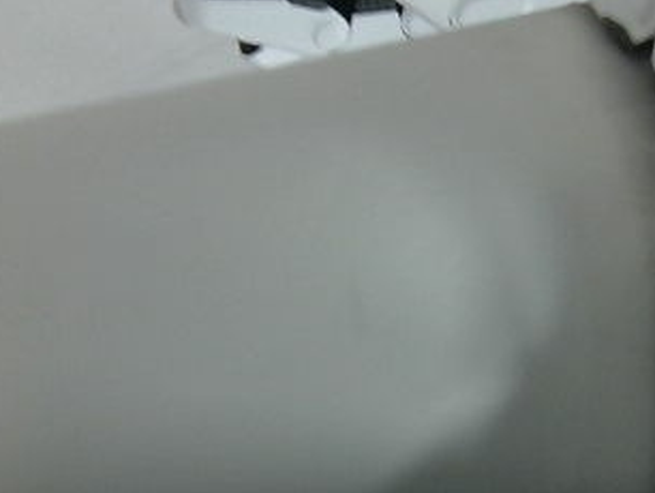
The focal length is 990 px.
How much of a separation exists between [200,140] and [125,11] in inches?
14.32

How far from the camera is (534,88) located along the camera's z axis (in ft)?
0.387

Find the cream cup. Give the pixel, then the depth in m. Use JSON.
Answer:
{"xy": [275, 378], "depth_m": 0.104}

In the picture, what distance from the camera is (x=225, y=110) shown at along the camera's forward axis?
120 millimetres

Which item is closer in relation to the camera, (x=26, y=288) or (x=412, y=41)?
(x=26, y=288)

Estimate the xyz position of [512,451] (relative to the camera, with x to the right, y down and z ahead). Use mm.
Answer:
(20, 22, 106)

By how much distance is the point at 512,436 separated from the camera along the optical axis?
0.106 metres

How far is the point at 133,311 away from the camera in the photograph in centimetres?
10.5

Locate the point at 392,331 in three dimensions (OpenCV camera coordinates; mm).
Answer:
(7, 9, 105)

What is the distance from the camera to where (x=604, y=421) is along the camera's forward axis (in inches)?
4.25

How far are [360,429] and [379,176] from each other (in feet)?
0.091

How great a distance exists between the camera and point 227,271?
0.349 feet

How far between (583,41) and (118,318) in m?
0.065

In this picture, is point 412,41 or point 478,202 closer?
point 478,202

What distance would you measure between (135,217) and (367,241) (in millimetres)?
25

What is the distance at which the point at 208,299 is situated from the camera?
0.105 meters

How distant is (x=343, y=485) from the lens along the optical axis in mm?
104
